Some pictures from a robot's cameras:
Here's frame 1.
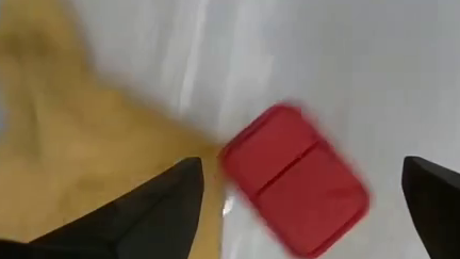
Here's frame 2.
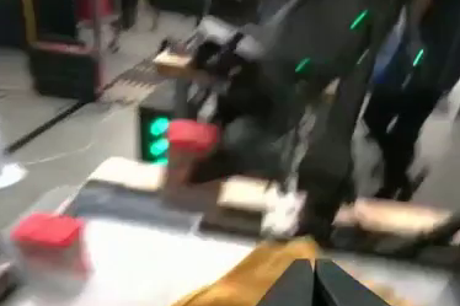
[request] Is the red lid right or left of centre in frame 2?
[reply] Left
